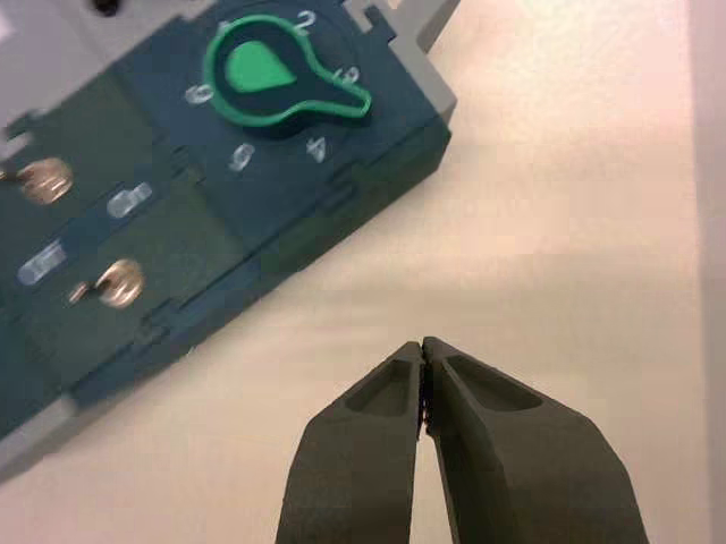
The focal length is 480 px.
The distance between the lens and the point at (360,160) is 21 centimetres.
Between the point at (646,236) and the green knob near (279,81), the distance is 23 centimetres.
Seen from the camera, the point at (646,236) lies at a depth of 28 centimetres.
